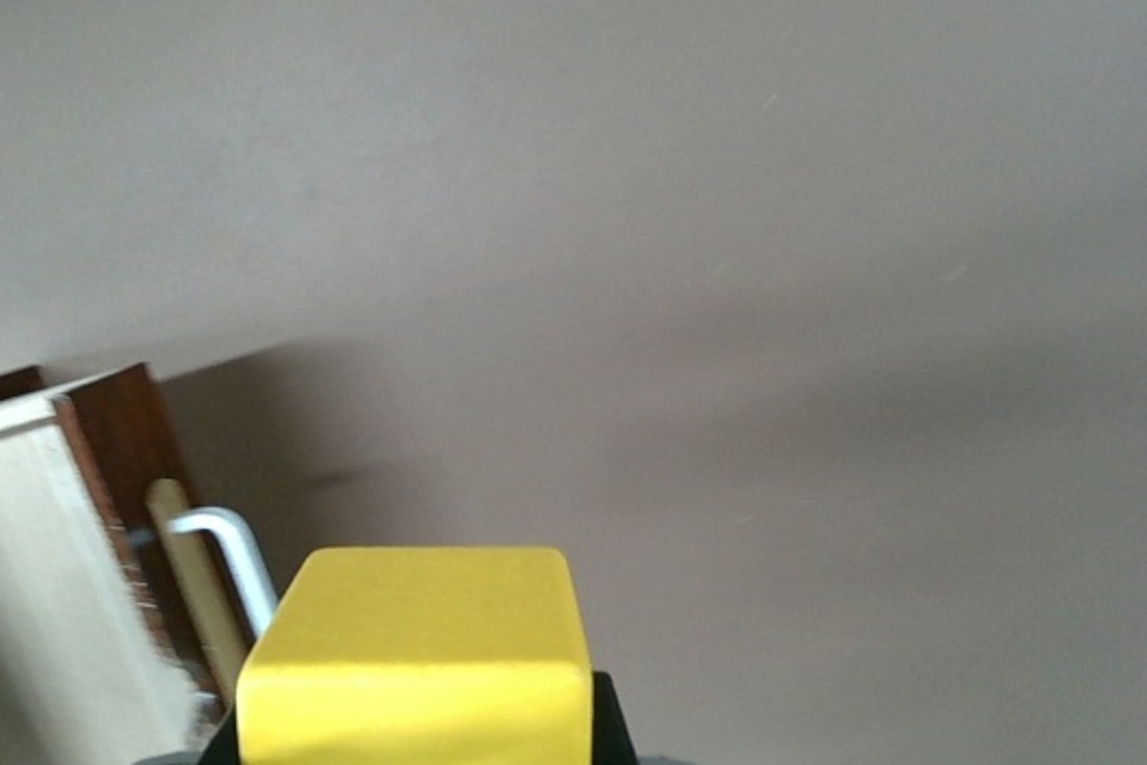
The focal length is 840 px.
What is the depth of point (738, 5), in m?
0.457
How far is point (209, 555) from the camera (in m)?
0.453
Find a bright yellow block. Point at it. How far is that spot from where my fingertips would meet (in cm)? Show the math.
Where the fingertips would meet: at (438, 718), depth ≈ 16.4 cm
Bright yellow block: at (417, 692), depth ≈ 11.6 cm
Ahead = object depth − fingertip depth = 11.6 − 16.4 = -4.8 cm
Right of the fingertips ≈ 0.0 cm
Down from the fingertips ≈ -2.1 cm
Total distance = √(ahead² + right² + down²) = √((-4.8)² + 0.0² + (-2.1)²) = 5.2 cm
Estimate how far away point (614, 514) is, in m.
0.546
